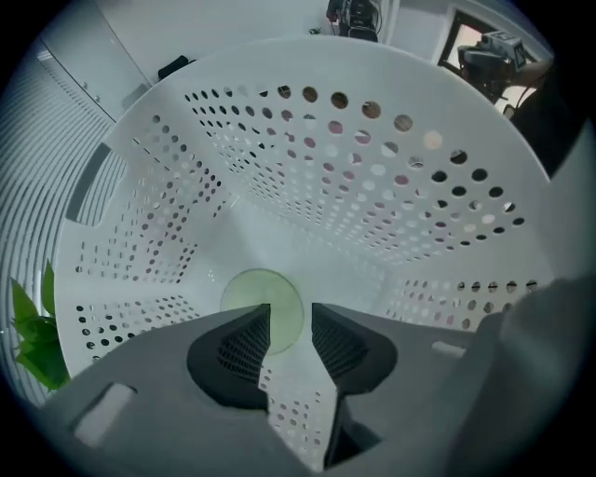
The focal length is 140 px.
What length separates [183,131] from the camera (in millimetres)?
118

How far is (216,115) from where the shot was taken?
10.5cm

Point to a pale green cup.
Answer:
[251, 291]

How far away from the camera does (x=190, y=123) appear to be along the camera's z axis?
0.376 feet
